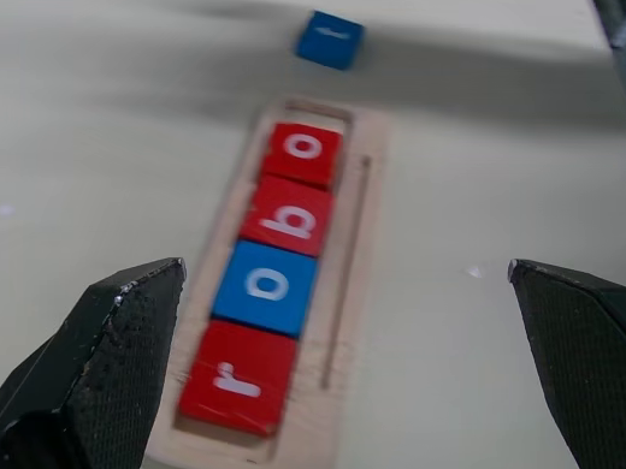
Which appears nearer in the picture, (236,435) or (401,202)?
(236,435)

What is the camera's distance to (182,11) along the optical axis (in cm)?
25.2

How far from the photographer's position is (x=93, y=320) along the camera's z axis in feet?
0.221

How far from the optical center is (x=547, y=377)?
0.089m

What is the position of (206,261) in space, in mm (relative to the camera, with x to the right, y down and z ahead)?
(-39, 10, 172)

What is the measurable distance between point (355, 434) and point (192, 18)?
0.219m

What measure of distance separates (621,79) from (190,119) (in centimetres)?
23.6

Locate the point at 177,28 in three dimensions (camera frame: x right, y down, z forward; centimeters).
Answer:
(-7.0, -10.7, 24.5)

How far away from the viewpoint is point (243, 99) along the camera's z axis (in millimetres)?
222

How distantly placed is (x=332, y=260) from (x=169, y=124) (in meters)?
0.097

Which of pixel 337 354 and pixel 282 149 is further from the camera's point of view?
pixel 282 149

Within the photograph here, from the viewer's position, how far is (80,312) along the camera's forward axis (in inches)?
2.72

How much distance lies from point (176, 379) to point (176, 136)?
0.107 meters

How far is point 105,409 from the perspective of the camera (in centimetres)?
6.5

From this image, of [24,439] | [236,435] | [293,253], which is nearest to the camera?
[24,439]

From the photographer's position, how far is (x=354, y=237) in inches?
7.17

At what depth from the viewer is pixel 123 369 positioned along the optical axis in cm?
7.1

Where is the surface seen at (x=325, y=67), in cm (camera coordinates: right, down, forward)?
(0.6, -8.5, 24.2)

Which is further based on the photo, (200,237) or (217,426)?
(200,237)

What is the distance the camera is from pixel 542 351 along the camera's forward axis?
0.090 meters

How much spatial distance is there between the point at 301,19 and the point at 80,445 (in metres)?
0.251

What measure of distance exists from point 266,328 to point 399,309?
4.7 centimetres

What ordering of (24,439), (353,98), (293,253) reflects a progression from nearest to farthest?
(24,439)
(293,253)
(353,98)
